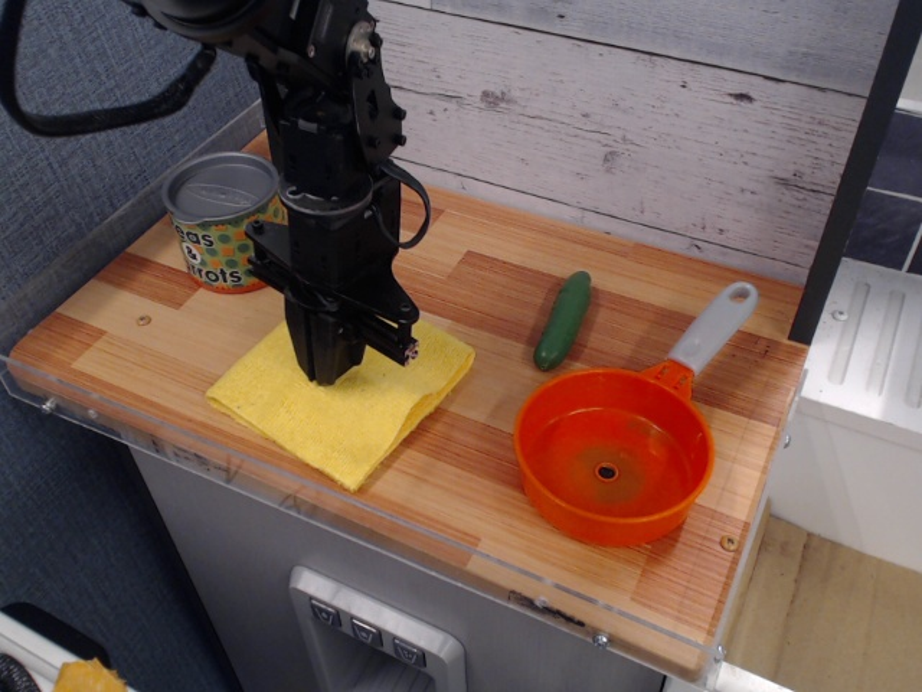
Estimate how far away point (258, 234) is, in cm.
41.6
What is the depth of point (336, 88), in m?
0.32
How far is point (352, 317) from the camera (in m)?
0.40
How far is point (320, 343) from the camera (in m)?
0.41
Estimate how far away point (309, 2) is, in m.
0.29
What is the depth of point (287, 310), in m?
0.42
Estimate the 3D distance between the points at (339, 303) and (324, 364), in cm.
3.7
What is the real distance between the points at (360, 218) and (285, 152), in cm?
4.4
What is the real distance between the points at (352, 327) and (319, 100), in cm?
10.5
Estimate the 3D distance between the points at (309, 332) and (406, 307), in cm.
6.5
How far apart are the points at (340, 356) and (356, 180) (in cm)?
8.9
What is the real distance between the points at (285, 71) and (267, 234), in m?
0.12
